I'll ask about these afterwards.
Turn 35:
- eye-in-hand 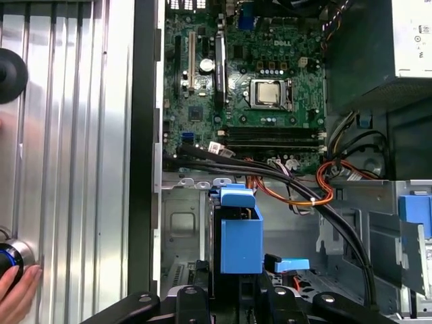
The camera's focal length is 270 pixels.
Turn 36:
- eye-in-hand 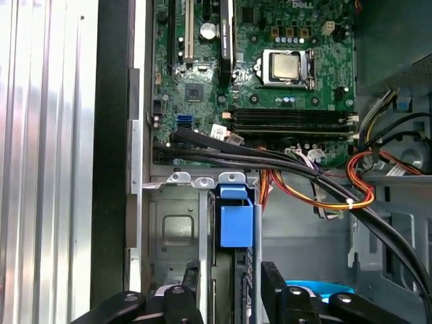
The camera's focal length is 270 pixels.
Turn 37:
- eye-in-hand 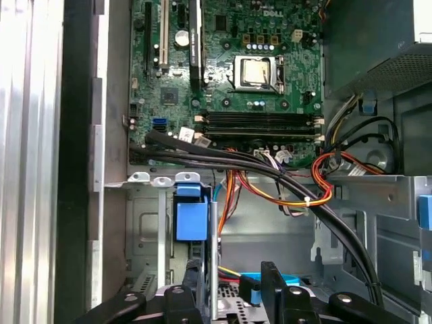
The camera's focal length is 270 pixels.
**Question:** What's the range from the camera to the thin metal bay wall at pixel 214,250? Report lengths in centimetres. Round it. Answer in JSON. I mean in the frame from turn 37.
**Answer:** {"answer_cm": 20}

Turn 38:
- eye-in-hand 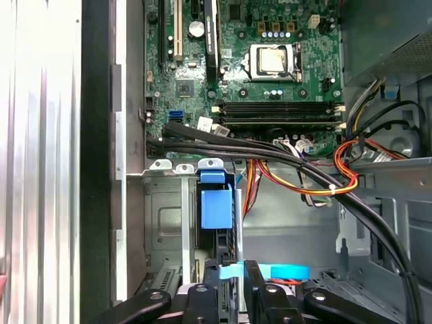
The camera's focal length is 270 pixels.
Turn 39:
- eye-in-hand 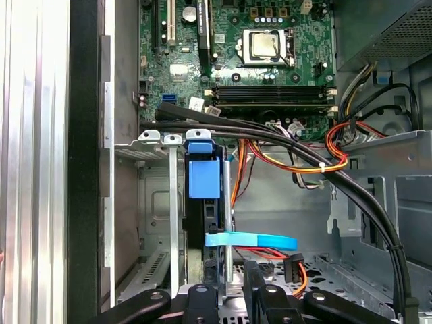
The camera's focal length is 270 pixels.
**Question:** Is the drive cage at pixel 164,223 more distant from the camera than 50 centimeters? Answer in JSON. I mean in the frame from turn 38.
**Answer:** {"answer": false}

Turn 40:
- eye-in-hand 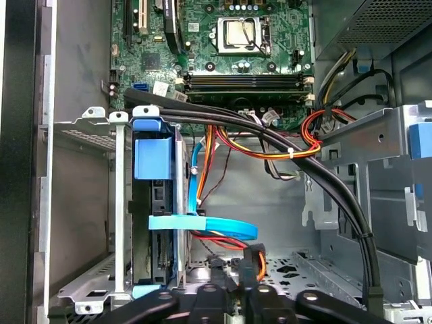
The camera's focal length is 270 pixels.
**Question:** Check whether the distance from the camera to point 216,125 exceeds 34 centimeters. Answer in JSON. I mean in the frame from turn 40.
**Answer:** {"answer": false}

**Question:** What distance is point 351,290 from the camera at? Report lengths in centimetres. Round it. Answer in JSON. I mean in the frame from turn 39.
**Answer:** {"answer_cm": 24}

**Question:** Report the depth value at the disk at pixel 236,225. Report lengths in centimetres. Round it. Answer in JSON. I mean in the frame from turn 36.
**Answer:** {"answer_cm": 17}

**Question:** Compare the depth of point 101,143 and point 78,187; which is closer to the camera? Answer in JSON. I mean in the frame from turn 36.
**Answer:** {"answer": "point 101,143"}

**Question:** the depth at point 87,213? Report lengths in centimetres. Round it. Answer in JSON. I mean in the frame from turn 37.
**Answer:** {"answer_cm": 17}

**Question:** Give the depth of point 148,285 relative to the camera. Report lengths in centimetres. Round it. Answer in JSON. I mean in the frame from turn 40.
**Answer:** {"answer_cm": 16}

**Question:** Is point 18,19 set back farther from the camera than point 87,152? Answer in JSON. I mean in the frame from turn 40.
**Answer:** {"answer": false}

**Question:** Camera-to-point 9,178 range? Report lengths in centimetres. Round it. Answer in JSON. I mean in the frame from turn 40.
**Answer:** {"answer_cm": 15}

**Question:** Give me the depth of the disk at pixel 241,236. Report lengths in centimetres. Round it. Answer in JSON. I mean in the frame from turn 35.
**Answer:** {"answer_cm": 12}

